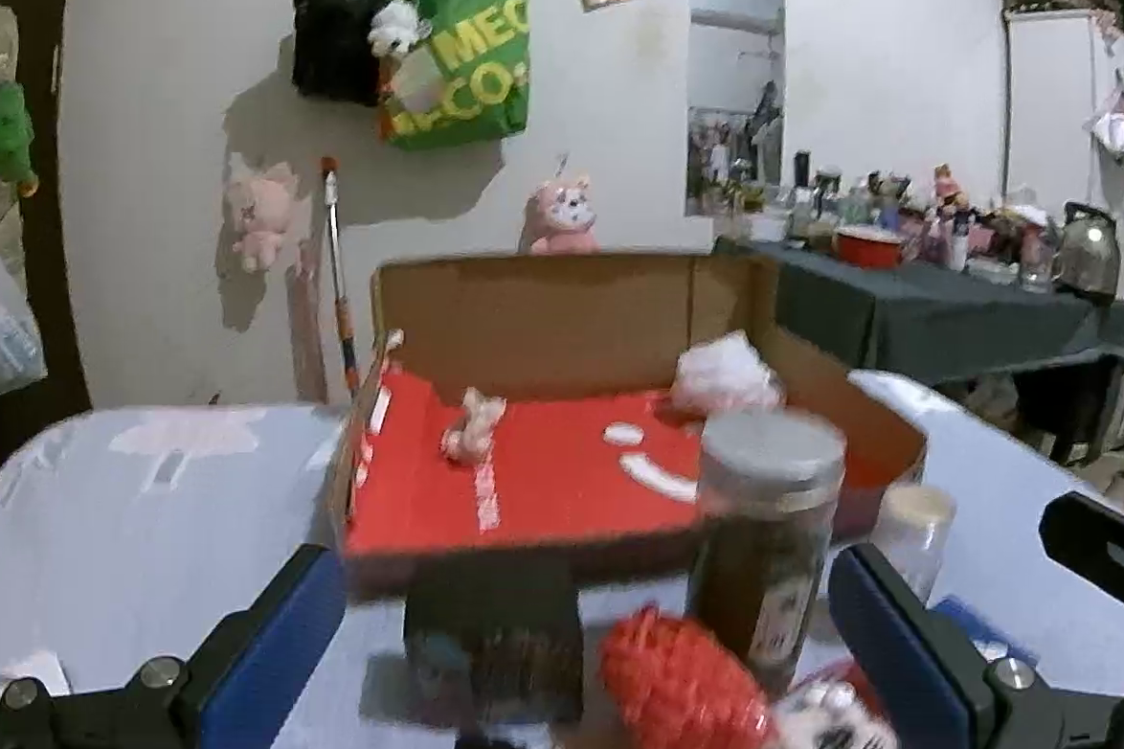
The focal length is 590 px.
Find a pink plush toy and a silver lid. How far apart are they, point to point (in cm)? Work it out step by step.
Pink plush toy: at (560, 206), depth ≈ 134.1 cm
Silver lid: at (783, 461), depth ≈ 19.5 cm
Difference in the image plane ≈ 45.6 cm
Depth difference = 134.1 - 19.5 = 114.6 cm
Total distance = √(difference in the image plane² + depth difference²) = √(45.6² + 114.6²) = 123.3 cm
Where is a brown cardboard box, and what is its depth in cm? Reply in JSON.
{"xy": [517, 327], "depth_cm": 51.5}
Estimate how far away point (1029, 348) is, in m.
1.078
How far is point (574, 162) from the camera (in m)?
1.393
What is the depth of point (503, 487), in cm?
40.0
